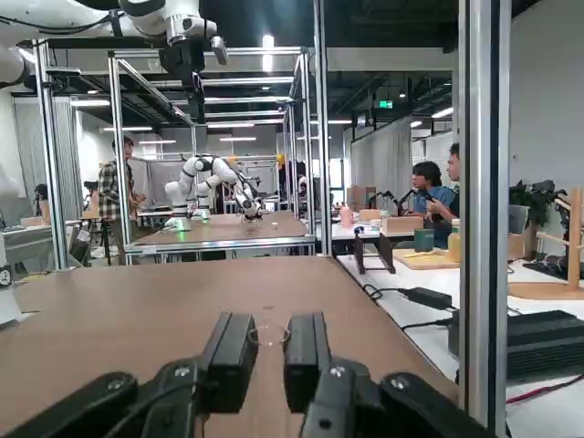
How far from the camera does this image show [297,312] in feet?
2.944

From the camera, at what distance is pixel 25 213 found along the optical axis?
188.71 inches

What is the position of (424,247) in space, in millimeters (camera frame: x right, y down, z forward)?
(572, 110, 1550)

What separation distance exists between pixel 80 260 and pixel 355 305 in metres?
5.433

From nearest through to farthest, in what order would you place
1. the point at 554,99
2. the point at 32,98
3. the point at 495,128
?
1. the point at 495,128
2. the point at 554,99
3. the point at 32,98

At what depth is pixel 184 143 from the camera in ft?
20.612

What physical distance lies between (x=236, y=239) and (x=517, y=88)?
415.0 centimetres

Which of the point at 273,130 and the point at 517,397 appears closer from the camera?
the point at 517,397

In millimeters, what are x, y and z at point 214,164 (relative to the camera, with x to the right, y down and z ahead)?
(-615, -447, 2715)

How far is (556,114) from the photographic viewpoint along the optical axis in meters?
3.917

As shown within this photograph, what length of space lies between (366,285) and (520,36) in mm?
4808

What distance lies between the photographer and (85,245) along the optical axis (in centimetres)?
524.4

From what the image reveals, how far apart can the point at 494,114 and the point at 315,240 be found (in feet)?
6.214

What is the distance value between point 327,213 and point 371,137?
5.236 metres

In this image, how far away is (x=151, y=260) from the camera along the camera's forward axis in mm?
2288

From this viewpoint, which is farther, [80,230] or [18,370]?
[80,230]

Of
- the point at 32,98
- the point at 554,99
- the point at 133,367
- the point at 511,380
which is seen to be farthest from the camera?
the point at 32,98

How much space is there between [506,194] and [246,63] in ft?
12.383

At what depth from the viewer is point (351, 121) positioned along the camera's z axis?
6460mm

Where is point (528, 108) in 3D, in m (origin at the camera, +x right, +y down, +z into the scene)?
(2.837, -1.391, 4.239)

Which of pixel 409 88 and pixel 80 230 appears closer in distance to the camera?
pixel 80 230

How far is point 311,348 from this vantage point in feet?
0.374

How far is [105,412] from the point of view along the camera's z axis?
81 millimetres
